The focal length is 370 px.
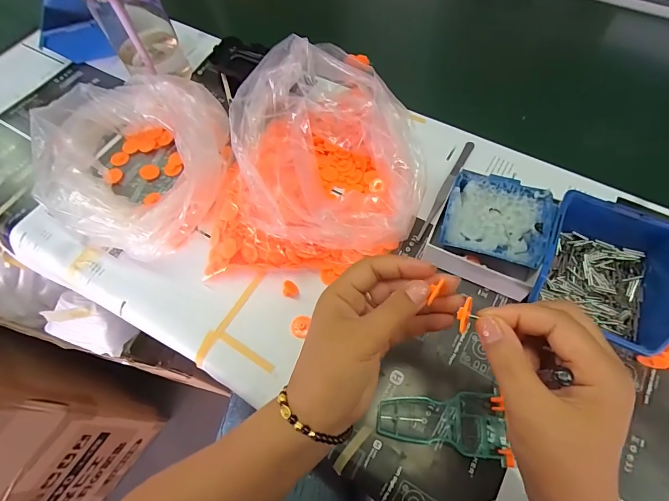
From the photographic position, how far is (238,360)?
15.10 inches

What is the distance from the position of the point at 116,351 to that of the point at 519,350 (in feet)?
1.706

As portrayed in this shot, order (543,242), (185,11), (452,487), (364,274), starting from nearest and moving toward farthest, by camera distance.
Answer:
(364,274) < (452,487) < (543,242) < (185,11)

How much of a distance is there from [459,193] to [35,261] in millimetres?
482

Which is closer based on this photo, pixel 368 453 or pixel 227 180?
pixel 368 453

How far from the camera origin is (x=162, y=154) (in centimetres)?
49.0

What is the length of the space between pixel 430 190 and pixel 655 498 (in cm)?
34.0

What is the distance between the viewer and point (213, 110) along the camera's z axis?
0.441 metres

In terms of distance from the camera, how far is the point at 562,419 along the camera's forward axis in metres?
0.195

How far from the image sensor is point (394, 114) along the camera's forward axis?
0.389 metres

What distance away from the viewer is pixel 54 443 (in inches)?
27.67

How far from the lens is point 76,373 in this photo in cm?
73.6

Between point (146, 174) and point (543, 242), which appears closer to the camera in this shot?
point (543, 242)

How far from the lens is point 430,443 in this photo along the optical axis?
326mm

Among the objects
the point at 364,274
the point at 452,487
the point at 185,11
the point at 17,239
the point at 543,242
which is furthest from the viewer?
the point at 185,11

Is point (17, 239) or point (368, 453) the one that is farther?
point (17, 239)

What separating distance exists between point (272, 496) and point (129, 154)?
1.426ft

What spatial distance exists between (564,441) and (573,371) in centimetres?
3.6

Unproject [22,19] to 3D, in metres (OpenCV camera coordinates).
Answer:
(-0.564, -0.421, 0.695)

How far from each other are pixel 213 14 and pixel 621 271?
121.6 centimetres

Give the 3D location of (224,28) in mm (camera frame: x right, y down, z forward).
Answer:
(-326, -668, 1130)

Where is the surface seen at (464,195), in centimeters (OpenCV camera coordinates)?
(13.9, -5.9, 39.5)

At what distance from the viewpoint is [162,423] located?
3.367 feet
